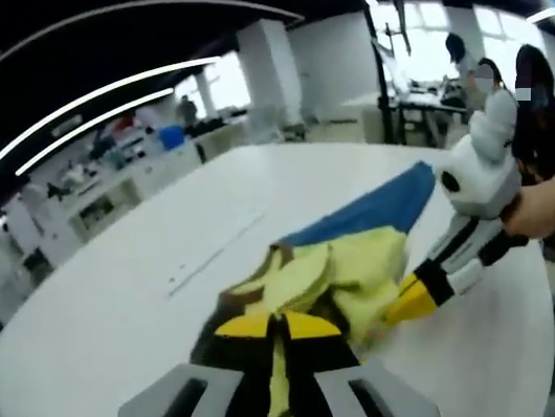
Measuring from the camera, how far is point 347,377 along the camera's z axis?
0.180ft

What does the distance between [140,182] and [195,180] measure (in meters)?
1.451

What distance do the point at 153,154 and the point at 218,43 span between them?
3.474 metres

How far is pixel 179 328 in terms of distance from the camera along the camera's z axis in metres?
0.259

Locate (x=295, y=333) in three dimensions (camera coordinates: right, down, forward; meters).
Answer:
(0.008, 0.055, 0.087)

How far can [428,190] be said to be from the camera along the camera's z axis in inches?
15.37

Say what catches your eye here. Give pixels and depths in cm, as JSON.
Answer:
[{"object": "garment", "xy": [351, 271], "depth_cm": 23.5}, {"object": "white worktop", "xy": [141, 277], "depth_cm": 38.1}]

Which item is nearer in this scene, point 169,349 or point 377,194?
point 169,349

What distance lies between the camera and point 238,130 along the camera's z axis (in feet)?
8.497

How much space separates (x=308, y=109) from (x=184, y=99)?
2358 millimetres

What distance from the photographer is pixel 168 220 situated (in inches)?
22.73

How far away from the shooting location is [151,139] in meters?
2.354

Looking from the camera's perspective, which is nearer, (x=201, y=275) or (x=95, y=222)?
(x=201, y=275)

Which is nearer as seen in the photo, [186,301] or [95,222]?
[186,301]

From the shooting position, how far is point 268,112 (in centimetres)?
246.3

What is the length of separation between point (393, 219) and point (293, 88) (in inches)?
161.38

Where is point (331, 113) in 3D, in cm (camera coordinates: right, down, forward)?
(105.1, -186.2, 400.1)

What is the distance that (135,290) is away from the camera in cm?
34.7
